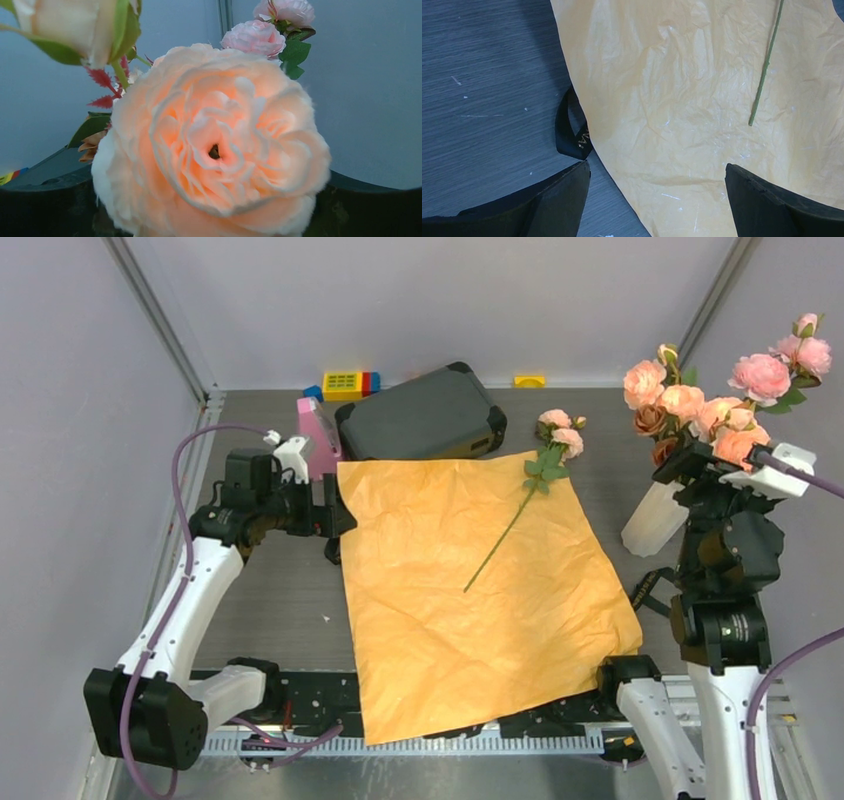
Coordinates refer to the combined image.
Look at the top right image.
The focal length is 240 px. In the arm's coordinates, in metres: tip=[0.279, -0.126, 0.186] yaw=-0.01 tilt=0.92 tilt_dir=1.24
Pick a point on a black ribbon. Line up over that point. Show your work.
Black ribbon: pixel (569, 132)
Spot straight below the gripper: (609, 150)
Gap right in the image ~ -0.042 m
Gap up in the image ~ 0.021 m
Image right, in the arm's axes = (cos(yaw), sin(yaw)) = (cos(-0.01), sin(-0.01)) = (1.000, -0.010)
Image up, in the arm's axes = (-sin(yaw), cos(yaw)) = (0.010, 1.000)
Move = gap right * image right + gap up * image up = -0.042 * (1.000, -0.010) + 0.021 * (0.010, 1.000) = (-0.042, 0.021) m
Target = tip + move = (0.279, -0.126) + (-0.042, 0.021) = (0.237, -0.105) m
Distance to move = sqrt((-0.042)**2 + 0.021**2) = 0.047 m
Lined up to begin with (within 0.02 m)? 0.047 >= 0.02, so no
